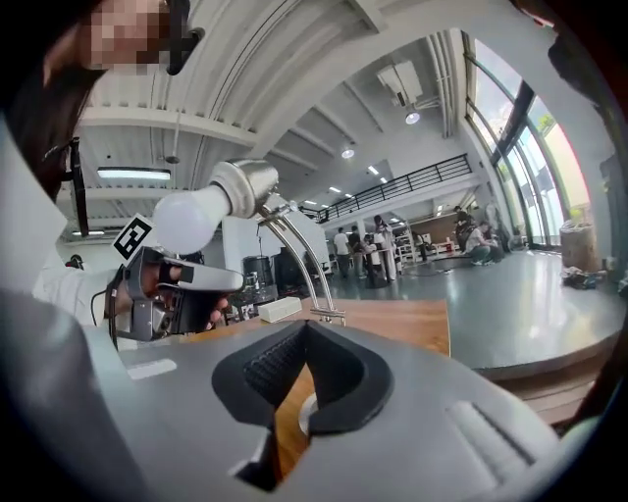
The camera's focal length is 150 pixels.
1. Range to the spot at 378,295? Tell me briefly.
2.55 m.
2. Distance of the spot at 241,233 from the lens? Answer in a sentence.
It's about 3.28 m away.
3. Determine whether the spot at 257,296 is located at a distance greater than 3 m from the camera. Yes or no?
no
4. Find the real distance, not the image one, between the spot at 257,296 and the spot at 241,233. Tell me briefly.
Close to 2.17 m.
